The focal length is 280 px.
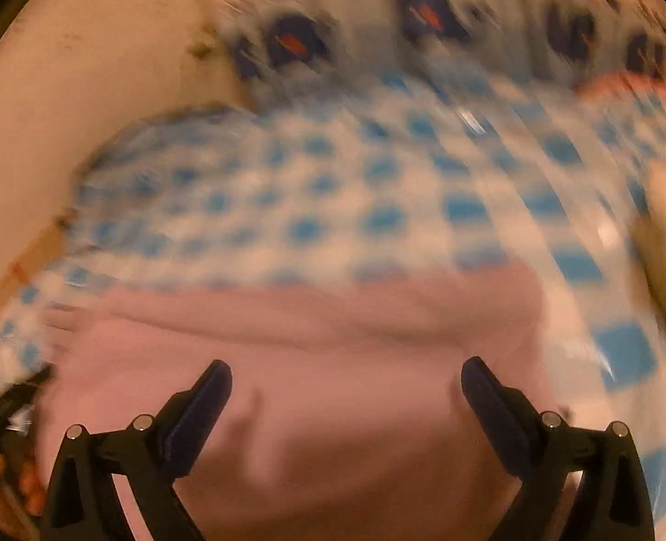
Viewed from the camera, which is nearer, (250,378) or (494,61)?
(250,378)

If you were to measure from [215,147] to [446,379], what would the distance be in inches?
25.76

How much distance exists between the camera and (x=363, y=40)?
2.025 feet

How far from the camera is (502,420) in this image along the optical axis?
67 mm

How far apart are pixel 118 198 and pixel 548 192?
0.868 metres

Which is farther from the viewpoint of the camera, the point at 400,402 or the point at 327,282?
the point at 327,282

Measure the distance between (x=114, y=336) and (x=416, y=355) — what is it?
0.353 meters

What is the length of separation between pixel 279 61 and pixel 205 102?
0.434 meters

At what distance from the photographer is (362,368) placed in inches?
8.14

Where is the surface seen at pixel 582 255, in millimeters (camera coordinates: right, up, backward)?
(279, 20, -228)

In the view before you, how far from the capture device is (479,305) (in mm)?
218

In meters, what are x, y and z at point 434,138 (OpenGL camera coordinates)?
(0.180, 0.241, -0.451)

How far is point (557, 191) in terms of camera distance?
29.6 centimetres

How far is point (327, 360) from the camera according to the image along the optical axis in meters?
0.220

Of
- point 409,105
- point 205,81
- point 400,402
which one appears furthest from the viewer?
point 205,81

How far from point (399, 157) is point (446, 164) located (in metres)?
0.083

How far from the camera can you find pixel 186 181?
0.586 m

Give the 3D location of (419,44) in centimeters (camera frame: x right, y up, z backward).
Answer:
(22.0, 60.4, -55.0)

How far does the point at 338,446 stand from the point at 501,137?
0.524m

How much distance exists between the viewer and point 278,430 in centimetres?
18.4

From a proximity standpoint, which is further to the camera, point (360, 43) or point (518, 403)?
point (360, 43)

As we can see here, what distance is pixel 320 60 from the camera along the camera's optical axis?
2.309ft

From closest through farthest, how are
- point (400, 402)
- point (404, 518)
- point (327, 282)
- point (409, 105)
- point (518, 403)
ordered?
point (518, 403)
point (404, 518)
point (400, 402)
point (327, 282)
point (409, 105)
